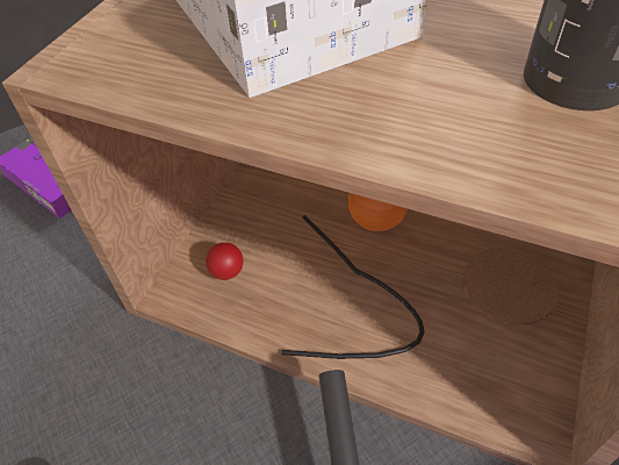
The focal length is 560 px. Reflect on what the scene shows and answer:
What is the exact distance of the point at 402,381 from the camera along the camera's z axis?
1.707 ft

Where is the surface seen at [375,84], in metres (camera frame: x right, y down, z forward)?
(0.041, -0.093, 0.350)

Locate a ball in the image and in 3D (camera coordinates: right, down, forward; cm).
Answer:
(224,260), at (-8.6, 2.9, 57.1)

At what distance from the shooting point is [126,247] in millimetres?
533

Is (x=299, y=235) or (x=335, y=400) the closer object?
(x=335, y=400)

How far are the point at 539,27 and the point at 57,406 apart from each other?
51.2 cm

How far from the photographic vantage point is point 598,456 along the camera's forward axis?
1.364 ft

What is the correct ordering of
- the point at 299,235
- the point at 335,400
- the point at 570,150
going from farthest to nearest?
1. the point at 299,235
2. the point at 335,400
3. the point at 570,150

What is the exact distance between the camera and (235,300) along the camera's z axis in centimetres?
58.3

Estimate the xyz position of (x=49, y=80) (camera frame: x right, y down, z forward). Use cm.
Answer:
(-17.3, -10.1, 36.8)

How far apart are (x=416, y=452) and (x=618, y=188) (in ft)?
1.00

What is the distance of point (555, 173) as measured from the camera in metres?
0.29

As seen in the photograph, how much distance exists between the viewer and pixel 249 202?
66.9 centimetres

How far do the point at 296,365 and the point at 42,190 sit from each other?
384mm

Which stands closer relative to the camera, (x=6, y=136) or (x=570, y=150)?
(x=570, y=150)

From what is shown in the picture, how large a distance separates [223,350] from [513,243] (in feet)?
1.08

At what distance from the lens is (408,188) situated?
29.3cm

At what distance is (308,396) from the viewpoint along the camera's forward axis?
529 millimetres
